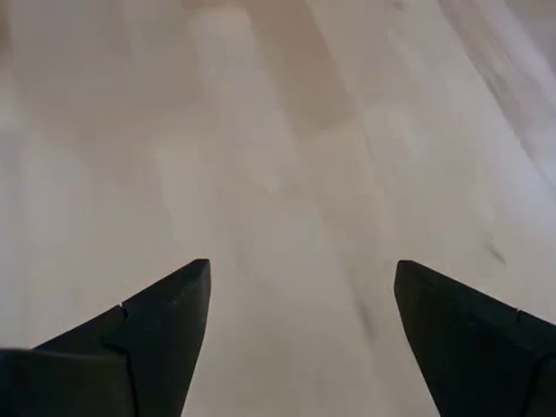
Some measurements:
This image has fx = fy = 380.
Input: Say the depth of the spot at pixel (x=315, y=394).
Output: It's about 20.2 cm away.
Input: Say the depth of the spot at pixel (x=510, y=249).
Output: It's about 23.0 cm away.
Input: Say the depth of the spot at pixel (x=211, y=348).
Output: It's about 20.9 cm away.
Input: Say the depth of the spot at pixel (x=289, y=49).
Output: It's about 28.2 cm away.
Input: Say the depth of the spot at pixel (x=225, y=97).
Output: It's about 26.7 cm away.
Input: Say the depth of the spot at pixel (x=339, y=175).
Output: It's about 24.6 cm away.
